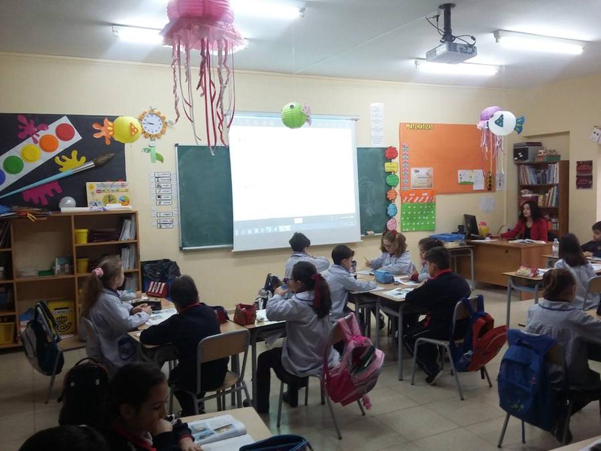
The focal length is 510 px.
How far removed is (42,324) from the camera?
3949 mm

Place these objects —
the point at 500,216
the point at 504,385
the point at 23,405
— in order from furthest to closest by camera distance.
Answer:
the point at 500,216 > the point at 23,405 > the point at 504,385

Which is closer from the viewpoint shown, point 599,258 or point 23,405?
point 23,405

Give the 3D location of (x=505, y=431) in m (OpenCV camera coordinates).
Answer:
(1.31, 1.32, 3.24)

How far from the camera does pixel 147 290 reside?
4484 millimetres

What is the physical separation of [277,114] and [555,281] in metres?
4.35

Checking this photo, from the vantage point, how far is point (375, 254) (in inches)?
292

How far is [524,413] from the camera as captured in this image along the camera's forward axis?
2834mm

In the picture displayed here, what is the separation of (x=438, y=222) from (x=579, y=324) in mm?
5040

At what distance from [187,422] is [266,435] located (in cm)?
35

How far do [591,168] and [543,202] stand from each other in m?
0.92

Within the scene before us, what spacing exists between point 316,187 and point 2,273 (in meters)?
3.81

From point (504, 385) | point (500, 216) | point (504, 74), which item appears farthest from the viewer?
point (500, 216)

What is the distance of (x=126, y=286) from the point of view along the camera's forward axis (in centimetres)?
560

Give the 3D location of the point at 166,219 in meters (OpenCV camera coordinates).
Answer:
(-1.61, -0.07, 6.07)

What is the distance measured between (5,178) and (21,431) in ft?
9.51

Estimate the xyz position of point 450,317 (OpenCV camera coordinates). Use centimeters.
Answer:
(118, 73, 399)

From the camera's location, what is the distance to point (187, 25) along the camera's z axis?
3.03 meters

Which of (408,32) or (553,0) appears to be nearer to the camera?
(553,0)

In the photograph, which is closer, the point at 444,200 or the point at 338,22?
the point at 338,22

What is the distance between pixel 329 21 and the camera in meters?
4.63

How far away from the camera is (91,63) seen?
5.62m

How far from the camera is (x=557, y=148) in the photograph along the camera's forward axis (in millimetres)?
8070
